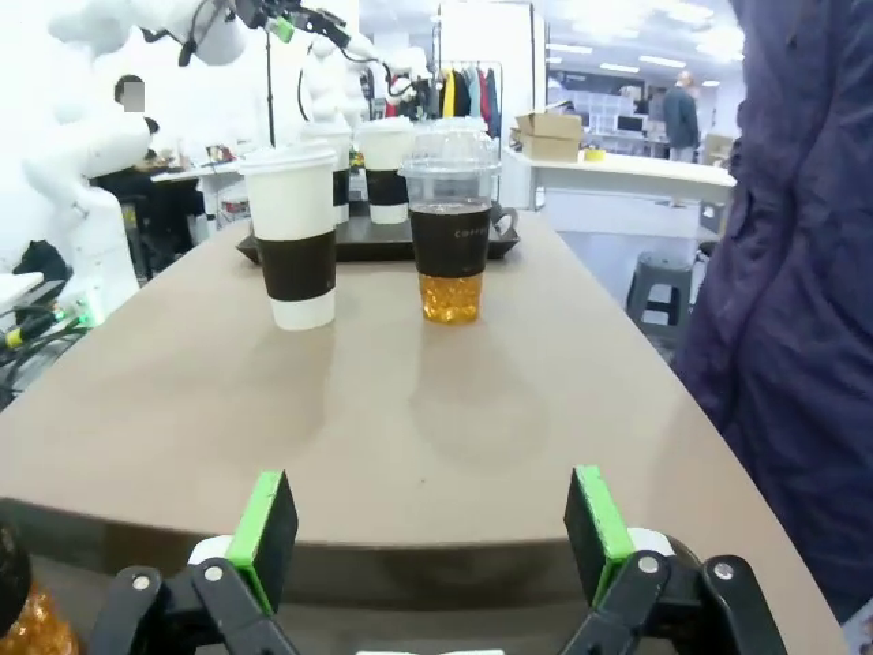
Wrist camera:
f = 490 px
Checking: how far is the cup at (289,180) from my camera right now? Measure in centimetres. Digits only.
38.4
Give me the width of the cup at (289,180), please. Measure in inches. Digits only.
2.9
